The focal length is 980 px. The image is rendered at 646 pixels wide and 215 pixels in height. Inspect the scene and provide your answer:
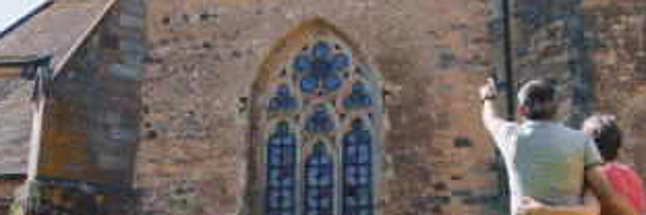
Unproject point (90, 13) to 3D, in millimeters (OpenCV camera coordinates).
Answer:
(-5308, -2147, 22556)

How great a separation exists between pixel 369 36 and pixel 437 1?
1.03 m

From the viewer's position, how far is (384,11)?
13.2 meters

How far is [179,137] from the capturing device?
43.1 ft

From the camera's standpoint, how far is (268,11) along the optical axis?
13.5m

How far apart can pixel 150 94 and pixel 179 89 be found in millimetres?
397

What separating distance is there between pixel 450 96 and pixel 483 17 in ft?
3.84

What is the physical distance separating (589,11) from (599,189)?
714 centimetres

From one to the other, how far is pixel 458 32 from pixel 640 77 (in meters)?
2.77

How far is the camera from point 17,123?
1696 centimetres

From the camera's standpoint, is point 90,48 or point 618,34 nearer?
point 618,34

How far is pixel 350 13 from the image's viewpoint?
43.6 ft

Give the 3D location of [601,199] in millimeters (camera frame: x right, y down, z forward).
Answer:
(1283, 425, 4478)

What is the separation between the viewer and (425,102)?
41.5ft

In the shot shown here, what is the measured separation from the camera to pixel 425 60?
1283 cm

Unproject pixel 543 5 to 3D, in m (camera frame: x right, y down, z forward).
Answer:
(2.70, -1.25, 11.93)

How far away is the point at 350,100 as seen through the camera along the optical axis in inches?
516

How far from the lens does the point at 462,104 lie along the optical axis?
12548mm

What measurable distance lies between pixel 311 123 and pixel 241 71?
119 cm
